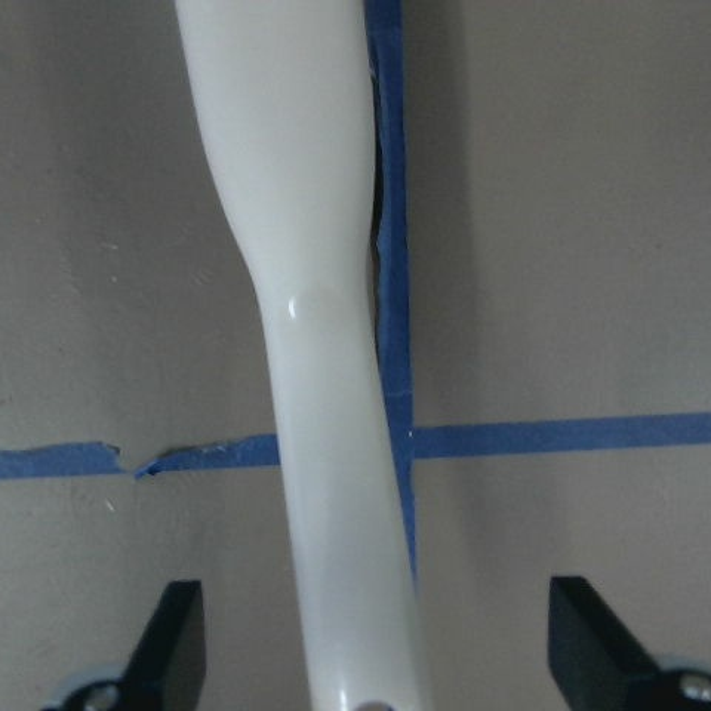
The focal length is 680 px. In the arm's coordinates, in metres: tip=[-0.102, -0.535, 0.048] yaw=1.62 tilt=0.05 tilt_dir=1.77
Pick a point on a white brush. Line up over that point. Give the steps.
White brush: at (279, 67)
Spot straight below the gripper: (375, 608)
Error right in the picture ≈ -0.019 m
Error up in the picture ≈ 0.120 m
Picture right, in the arm's axes = (cos(yaw), sin(yaw)) = (cos(1.62), sin(1.62)) = (-0.049, 0.999)
Picture up, in the arm's axes = (-sin(yaw), cos(yaw)) = (-0.999, -0.049)
Move = error right * picture right + error up * picture up = -0.019 * (-0.049, 0.999) + 0.120 * (-0.999, -0.049) = (-0.119, -0.025) m
Goal = tip + move = (-0.102, -0.535) + (-0.119, -0.025) = (-0.221, -0.560) m
Distance to move = sqrt((-0.119)^2 + (-0.025)^2) = 0.122 m
Lined up before the move (within 0.02 m)? 0.122 >= 0.02, so no
